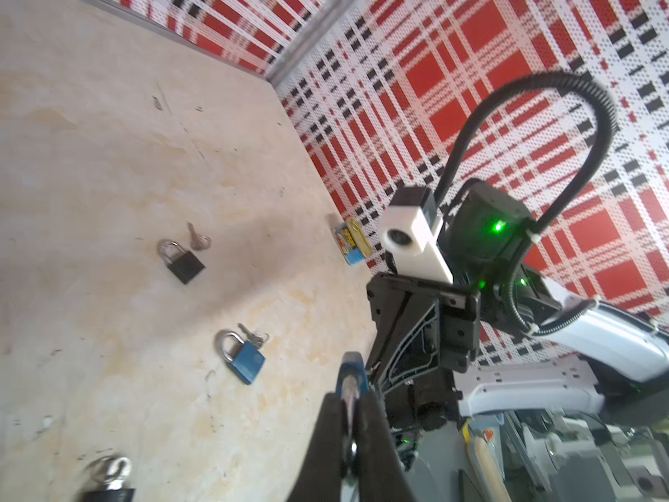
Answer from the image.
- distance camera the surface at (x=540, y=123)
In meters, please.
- 0.576 m
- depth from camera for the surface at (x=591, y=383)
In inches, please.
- 14.7 in
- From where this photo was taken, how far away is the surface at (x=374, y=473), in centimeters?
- 6.2 cm
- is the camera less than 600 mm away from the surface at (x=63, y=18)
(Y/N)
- Y
